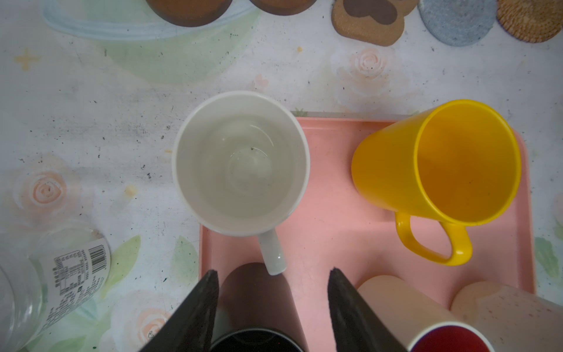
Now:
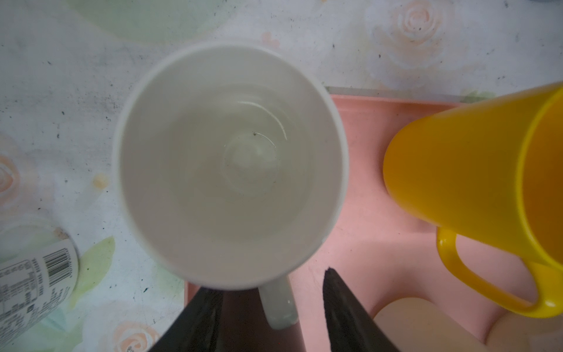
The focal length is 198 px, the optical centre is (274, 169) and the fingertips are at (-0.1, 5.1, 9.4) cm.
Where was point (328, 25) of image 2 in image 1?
[304, 68]
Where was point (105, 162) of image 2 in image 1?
[135, 175]
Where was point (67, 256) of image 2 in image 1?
[103, 251]
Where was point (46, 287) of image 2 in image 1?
[90, 274]
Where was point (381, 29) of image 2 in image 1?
[343, 69]
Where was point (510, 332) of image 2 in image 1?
[465, 298]
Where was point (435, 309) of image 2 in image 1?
[405, 285]
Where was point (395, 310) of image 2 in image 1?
[372, 286]
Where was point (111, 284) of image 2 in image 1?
[137, 276]
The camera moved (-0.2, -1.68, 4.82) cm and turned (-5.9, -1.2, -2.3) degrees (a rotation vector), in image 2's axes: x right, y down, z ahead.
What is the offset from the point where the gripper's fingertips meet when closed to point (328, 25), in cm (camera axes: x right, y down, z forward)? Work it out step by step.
Same point in image 1: (304, 68)
Lens distortion: small
Without the rotation = (304, 68) rotated by (5.9, 1.2, 2.3) degrees = (315, 42)
Shift in y = 42 − 25 = 17 px
Pixels from centre = 42 − 169 = -127 px
Depth = (focal length × move down − pixels from centre × move ahead) ÷ shift = (198 × (-1.68) − (-127) × 4.82) ÷ 17 = (-332.64 − (-612.14)) ÷ 17 = 279.5 ÷ 17 = 16.4 cm
Right of the camera ≈ 4.5 cm
Down from the camera ≈ -11.2 cm
From the fingertips = (right, down, depth) − fingertips = (4.5, -11.2, 16.4) − (-0.1, 5.1, 9.4) = (4.6, -16.3, 7.0) cm
Between the fingers? no
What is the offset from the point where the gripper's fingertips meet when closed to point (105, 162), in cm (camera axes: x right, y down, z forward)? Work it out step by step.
Same point in image 1: (135, 175)
Lens distortion: small
Without the rotation = (135, 175) rotated by (5.9, 1.2, 2.3) degrees = (141, 149)
Shift in x = 141 − 105 = 36 px
Pixels from centre = 141 − 274 = -133 px
Depth = (focal length × move right − pixels from centre × move ahead) ÷ shift = (198 × (-0.2) − (-133) × 4.82) ÷ 36 = (-39.6 − (-641.06)) ÷ 36 = 601.46 ÷ 36 = 16.7 cm
Right of the camera = (x − centre x) × depth ÷ focal length = (105 − 274) × 16.7 ÷ 198 = -14.3 cm
Down from the camera = (y − centre y) × depth ÷ focal length = (162 − 169) × 16.7 ÷ 198 = -0.6 cm
From the fingertips = (right, down, depth) − fingertips = (-14.3, -0.6, 16.7) − (-0.1, 5.1, 9.4) = (-14.2, -5.7, 7.3) cm
Between the fingers? no
